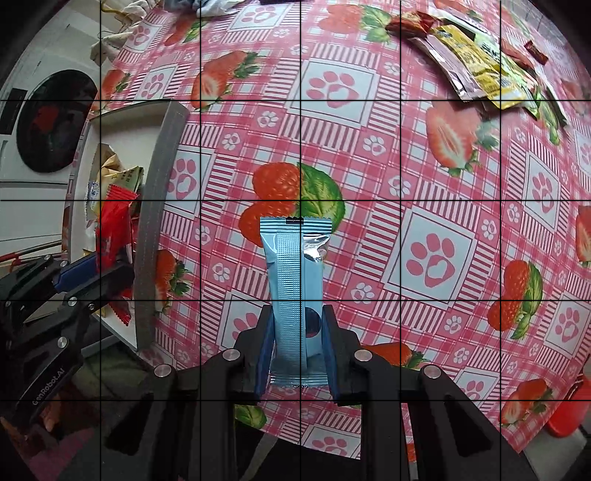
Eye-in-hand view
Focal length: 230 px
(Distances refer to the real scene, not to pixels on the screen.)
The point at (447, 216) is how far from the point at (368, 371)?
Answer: 16.1 centimeters
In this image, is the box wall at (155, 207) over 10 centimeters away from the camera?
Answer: Yes
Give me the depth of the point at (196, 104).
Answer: 20.5 centimeters
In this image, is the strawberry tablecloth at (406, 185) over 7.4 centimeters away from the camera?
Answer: Yes
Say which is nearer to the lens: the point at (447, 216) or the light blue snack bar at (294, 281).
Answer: The light blue snack bar at (294, 281)
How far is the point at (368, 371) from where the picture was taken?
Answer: 6.8 centimeters
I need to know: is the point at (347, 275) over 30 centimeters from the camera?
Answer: No
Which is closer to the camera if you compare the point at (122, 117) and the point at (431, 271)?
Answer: The point at (431, 271)
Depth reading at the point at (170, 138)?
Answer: 19.5 centimeters
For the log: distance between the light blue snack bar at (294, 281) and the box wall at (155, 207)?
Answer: 19.1 centimeters
